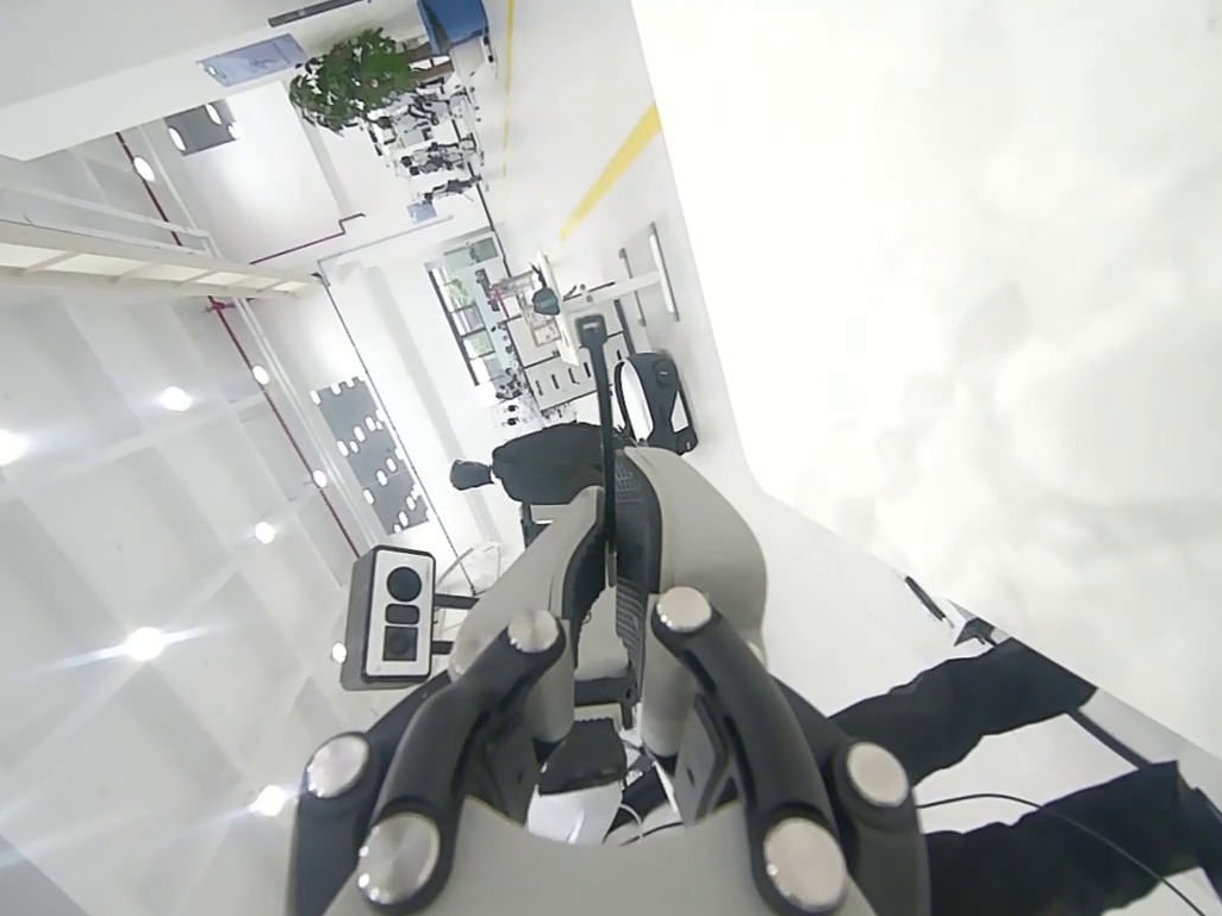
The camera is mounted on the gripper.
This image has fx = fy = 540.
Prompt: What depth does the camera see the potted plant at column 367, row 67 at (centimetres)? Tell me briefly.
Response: Looking through the camera, the potted plant at column 367, row 67 is about 434.3 centimetres away.

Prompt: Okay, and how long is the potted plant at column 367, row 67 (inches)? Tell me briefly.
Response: Taking its longest dimension, the potted plant at column 367, row 67 measures about 40.0 inches.

